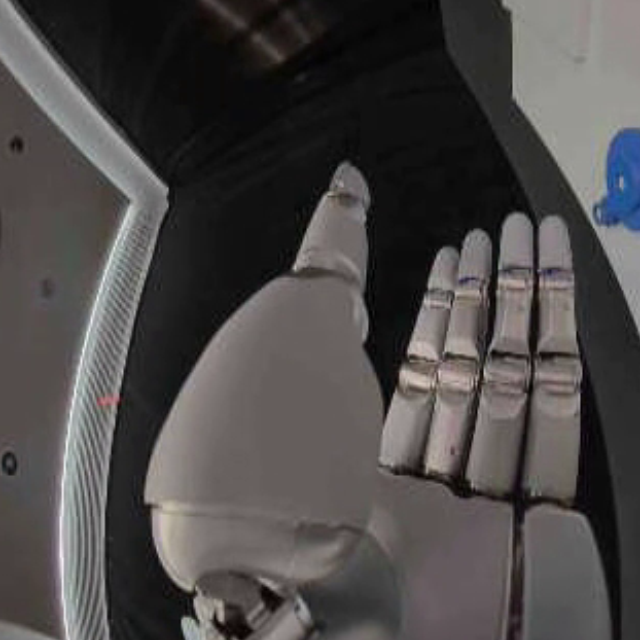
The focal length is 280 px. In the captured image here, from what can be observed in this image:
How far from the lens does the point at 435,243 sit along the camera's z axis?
71.8 centimetres

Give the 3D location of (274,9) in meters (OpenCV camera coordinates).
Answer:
(-0.232, -1.030, 0.883)

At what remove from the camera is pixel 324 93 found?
3.891 feet

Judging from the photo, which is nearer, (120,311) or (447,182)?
(447,182)

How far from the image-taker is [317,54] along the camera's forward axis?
1033 mm

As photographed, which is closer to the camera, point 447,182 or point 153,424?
point 447,182

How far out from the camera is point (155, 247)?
1572 millimetres

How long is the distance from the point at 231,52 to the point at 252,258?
31.50 inches

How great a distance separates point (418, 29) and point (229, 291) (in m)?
1.185

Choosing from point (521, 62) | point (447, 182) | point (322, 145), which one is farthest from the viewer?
point (322, 145)

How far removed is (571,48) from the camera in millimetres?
129

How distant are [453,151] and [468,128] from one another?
103 millimetres

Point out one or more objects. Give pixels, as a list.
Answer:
- blue gear (632,182)

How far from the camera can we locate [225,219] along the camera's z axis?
124.5cm

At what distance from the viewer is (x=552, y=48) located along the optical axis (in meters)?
0.155

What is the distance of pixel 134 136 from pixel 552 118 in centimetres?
194.3

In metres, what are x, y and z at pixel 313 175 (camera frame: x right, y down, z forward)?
(-0.033, -0.452, 1.038)

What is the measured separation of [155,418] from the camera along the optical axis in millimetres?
1106
